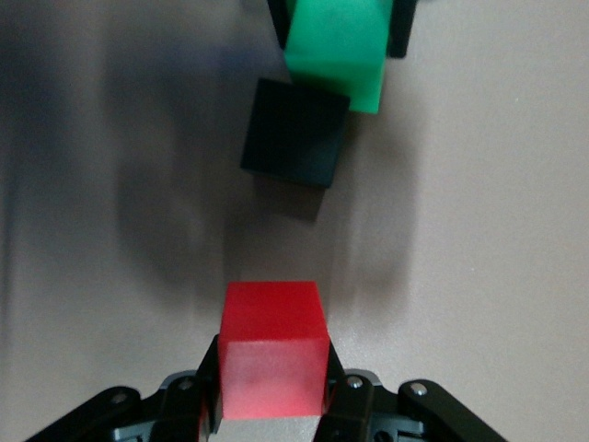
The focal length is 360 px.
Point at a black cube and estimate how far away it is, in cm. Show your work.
Position in the image: (295, 133)
Edge pixels: (284, 180), (305, 85)
Apparent size = sqrt((305 - 284)^2 + (180 - 85)^2) = 97 px
Real size: about 3.8 cm
Depth = focal length * real size / apparent size = 360 * 3.8 / 97 = 14.1 cm
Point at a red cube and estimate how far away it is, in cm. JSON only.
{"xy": [273, 348], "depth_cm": 12.0}
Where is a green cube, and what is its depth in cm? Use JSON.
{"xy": [337, 52], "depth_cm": 12.8}
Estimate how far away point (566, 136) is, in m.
0.17
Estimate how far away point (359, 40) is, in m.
0.13
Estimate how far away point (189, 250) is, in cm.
17.3
